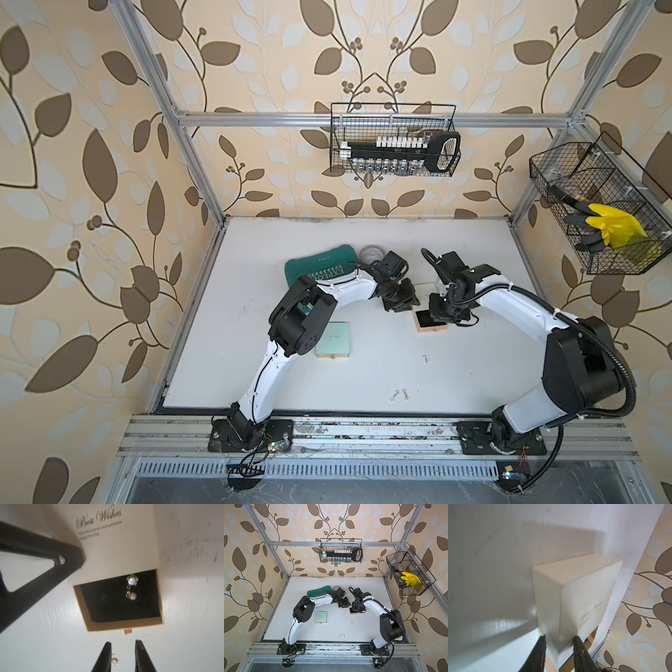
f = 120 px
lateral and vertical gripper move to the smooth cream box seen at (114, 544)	0.5 cm left, then 7.1 cm up.
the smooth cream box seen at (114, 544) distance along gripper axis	4.3 cm.
